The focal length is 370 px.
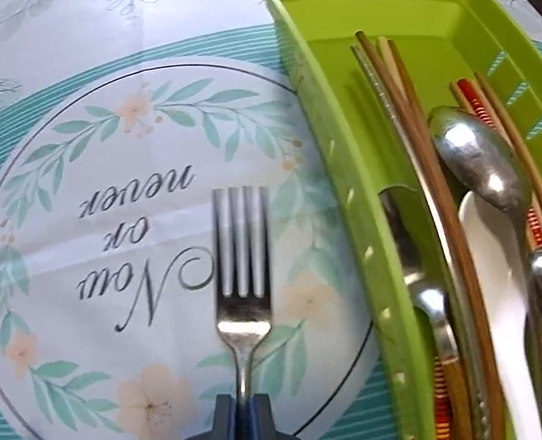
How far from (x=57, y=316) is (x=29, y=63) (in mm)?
181

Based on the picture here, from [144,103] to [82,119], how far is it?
1.36 inches

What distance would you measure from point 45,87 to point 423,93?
0.21 meters

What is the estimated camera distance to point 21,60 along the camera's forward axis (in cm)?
19.8

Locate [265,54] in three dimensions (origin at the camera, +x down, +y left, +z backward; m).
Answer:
(-0.088, 0.001, -0.179)

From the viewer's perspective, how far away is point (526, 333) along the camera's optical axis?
0.11 meters

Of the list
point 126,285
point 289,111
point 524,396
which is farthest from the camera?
point 289,111

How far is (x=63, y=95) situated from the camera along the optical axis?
0.18m

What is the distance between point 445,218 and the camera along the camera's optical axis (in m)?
0.12

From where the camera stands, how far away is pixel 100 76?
0.18 m

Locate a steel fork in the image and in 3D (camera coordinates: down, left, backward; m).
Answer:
[242,282], at (0.023, 0.010, -0.132)

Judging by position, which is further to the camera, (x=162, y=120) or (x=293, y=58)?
(x=162, y=120)

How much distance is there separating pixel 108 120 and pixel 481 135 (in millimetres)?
173

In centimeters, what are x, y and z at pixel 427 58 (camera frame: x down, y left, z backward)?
(-9.2, -8.4, -17.4)

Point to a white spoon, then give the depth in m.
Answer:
[502,328], 0.113 m

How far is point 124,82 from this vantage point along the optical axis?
176 millimetres

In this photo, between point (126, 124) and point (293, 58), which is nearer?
point (293, 58)

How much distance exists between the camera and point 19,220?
0.15 m

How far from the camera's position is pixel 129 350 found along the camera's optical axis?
0.413ft
